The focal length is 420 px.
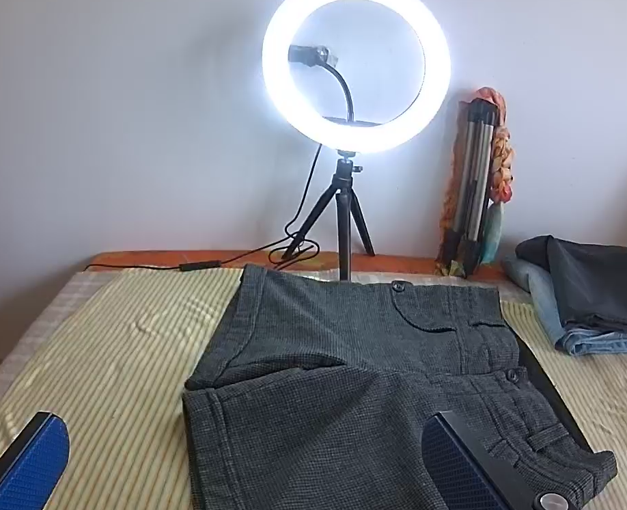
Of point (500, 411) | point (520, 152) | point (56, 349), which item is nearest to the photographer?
point (500, 411)

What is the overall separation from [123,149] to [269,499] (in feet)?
1.941

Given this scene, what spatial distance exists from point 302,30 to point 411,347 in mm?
473

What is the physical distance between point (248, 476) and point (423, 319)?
1.049 ft

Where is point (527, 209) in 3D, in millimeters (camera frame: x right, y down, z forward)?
(413, -93, 728)

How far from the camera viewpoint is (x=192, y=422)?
1.115 ft

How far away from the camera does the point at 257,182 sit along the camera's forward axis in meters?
0.688

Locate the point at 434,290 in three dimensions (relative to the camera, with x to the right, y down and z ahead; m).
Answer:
(0.175, 0.048, 0.587)

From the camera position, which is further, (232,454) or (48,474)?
(232,454)

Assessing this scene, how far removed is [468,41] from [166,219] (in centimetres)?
60.6

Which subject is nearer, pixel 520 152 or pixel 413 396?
pixel 413 396

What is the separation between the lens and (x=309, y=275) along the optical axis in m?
0.653

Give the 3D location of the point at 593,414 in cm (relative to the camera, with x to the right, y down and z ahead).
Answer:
(35.0, 17.7, 39.9)

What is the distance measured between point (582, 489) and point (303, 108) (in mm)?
555

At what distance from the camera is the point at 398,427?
0.354 m

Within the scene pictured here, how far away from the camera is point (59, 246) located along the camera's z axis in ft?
2.329

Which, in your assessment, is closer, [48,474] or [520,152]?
[48,474]

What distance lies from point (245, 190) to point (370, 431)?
463mm

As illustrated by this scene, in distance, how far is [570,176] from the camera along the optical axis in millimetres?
702

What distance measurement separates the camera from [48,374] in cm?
39.9

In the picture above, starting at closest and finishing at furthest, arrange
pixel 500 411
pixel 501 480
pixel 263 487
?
pixel 501 480, pixel 263 487, pixel 500 411

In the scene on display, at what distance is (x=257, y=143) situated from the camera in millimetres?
659

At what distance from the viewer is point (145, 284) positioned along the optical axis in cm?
60.3
